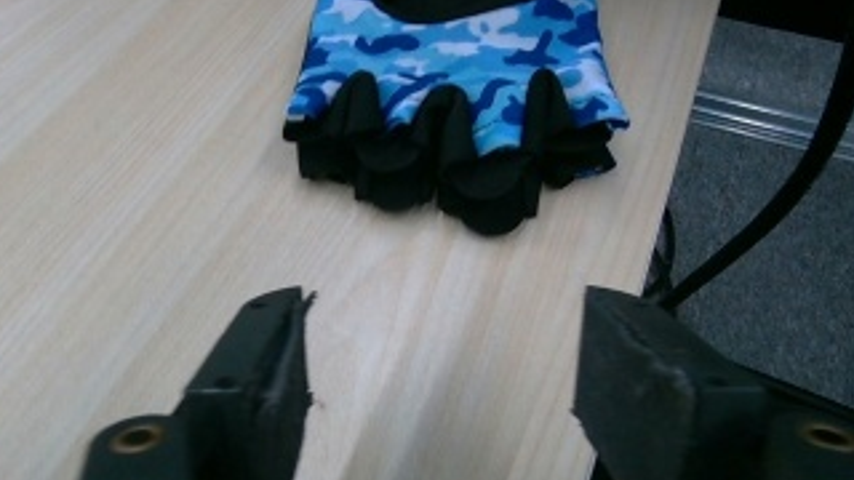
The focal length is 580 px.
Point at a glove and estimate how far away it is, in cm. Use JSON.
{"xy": [455, 105], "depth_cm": 15.7}
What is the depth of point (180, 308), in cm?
15.1
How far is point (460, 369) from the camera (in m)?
0.141
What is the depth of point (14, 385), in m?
0.141
